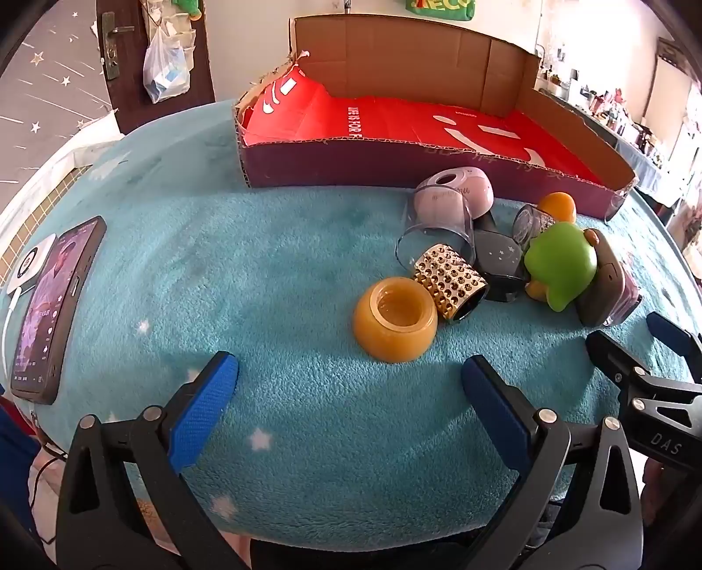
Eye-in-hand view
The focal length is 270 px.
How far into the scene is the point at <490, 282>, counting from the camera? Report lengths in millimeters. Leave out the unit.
121
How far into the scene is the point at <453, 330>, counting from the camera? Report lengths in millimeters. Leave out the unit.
119
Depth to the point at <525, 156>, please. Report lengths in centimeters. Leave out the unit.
25.2
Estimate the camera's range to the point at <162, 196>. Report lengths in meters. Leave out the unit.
0.186
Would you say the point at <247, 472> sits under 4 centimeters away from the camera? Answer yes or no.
no
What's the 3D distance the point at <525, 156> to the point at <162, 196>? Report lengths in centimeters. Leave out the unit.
38.9
